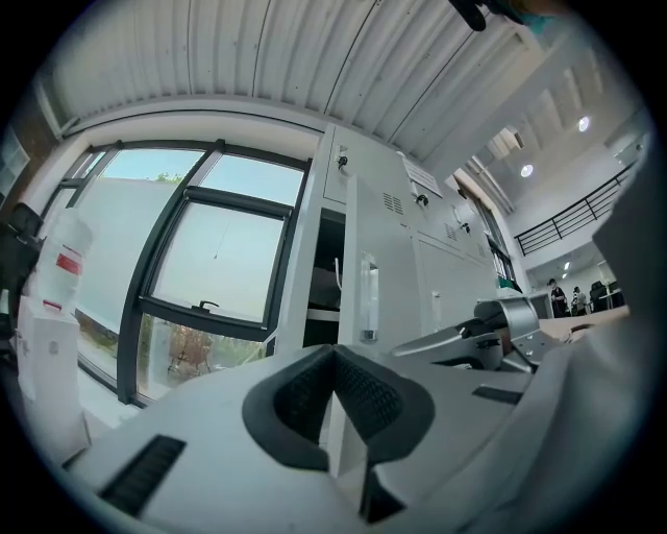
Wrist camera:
Input: How far does point <319, 215> lie from the point of view of this shot?
Output: 322 millimetres
Input: what is distance of point <235, 210> to the camera
Output: 976 millimetres
Input: How much distance lies between point <225, 227> and point <298, 134>, point to point?
Output: 994 millimetres
Input: From this vantage point, how far off is point <451, 253>?
Output: 463 millimetres
Input: Let me know the depth of point <225, 227>.
Output: 915 millimetres
Input: Depth of point <378, 139> from the viewer?
Output: 1333 millimetres
